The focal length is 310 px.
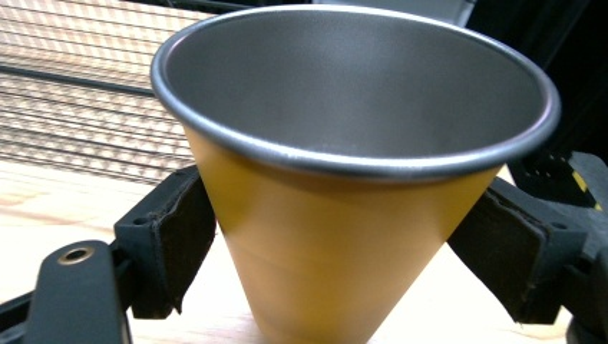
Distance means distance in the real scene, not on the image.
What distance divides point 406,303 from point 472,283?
44 millimetres

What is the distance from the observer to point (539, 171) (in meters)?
1.192

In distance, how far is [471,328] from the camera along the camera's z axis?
6.35 inches

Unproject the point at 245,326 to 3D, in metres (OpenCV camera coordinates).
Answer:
(-0.028, 0.076, 0.153)

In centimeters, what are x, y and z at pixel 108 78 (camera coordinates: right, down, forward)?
(-18.5, -8.9, 29.4)

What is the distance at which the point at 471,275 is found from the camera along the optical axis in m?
0.182

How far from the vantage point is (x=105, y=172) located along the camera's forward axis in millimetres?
214

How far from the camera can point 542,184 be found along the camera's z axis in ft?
3.770

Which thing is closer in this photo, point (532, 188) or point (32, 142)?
point (32, 142)

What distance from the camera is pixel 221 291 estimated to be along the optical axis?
164mm

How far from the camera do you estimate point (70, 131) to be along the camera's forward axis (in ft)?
0.785

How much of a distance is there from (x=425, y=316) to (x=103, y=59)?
14.31 inches

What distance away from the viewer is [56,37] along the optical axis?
1.118 ft

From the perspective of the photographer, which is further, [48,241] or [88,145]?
[88,145]

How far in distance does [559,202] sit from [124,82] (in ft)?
4.426

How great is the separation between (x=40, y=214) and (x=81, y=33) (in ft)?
0.867

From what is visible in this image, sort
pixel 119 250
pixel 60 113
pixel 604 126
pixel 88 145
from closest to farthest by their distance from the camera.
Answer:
pixel 119 250
pixel 88 145
pixel 60 113
pixel 604 126

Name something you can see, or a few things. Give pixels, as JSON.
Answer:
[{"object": "yellow cup", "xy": [316, 237]}]
